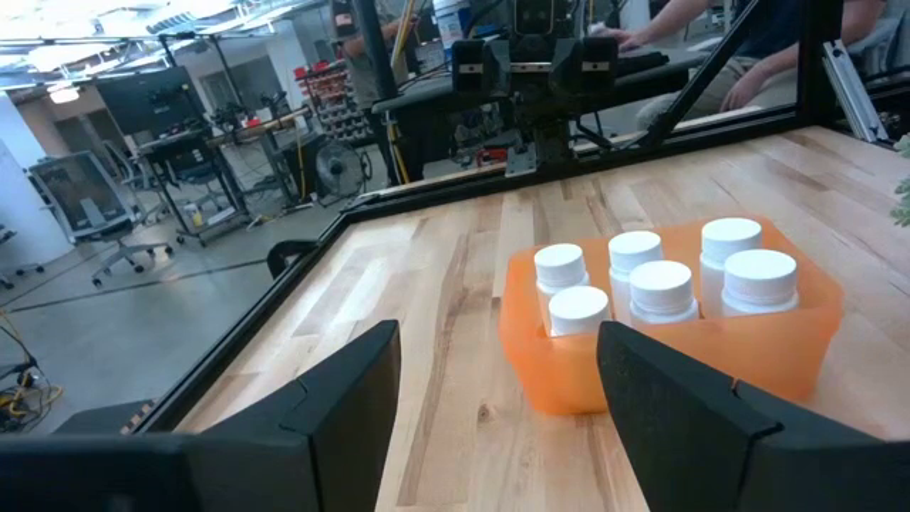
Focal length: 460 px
- What offset, measured in the gripper's frame, separates the fingertips from the basket at (775, 349)? Roughly is fine.
- 155 mm to the right, 69 mm down, 113 mm forward
